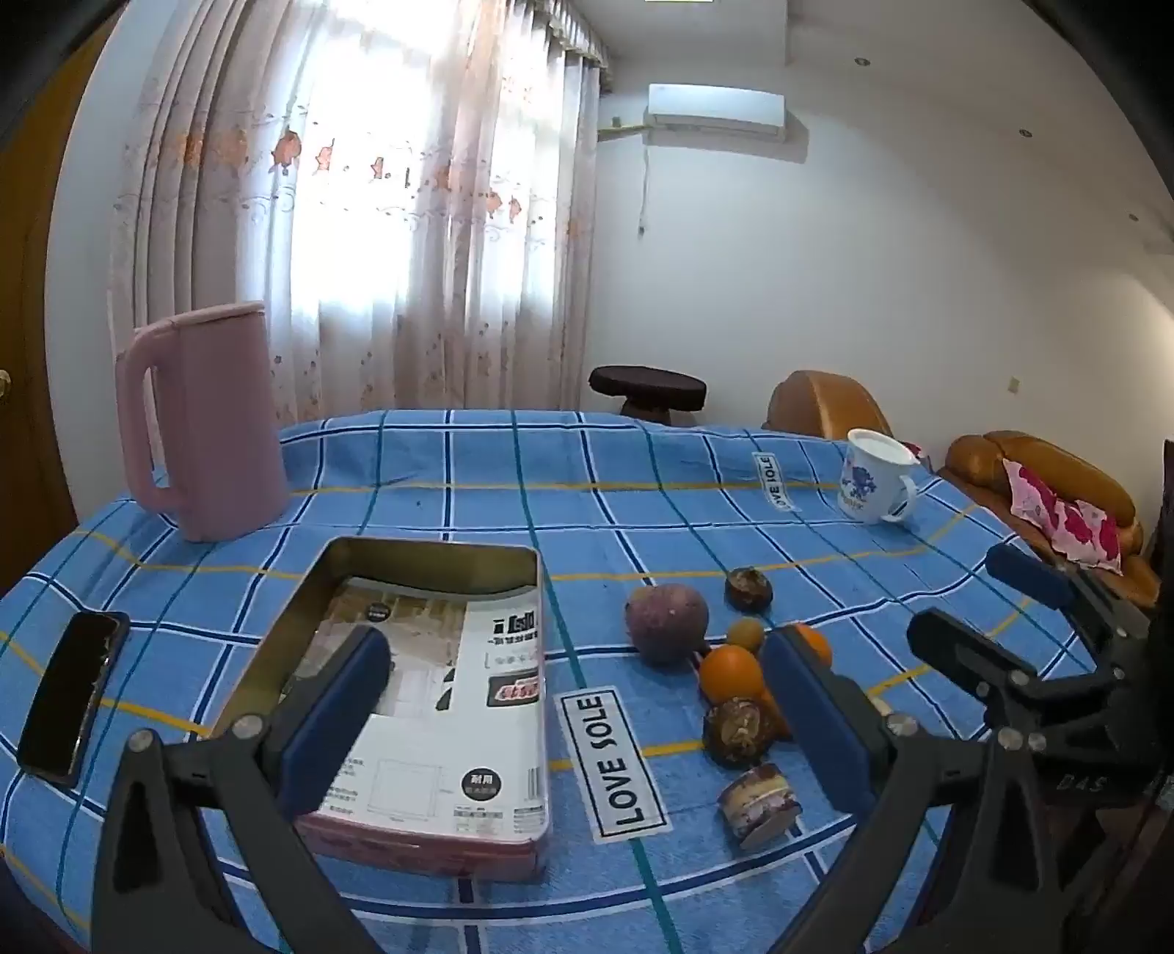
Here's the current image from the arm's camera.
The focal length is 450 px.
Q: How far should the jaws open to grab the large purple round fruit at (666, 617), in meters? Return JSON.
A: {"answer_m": 0.049}
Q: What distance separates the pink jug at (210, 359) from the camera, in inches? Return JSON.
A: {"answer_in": 10.9}
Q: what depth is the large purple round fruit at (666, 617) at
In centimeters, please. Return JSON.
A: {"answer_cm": 25.2}
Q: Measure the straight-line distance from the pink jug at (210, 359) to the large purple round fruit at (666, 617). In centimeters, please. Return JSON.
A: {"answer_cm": 41.5}
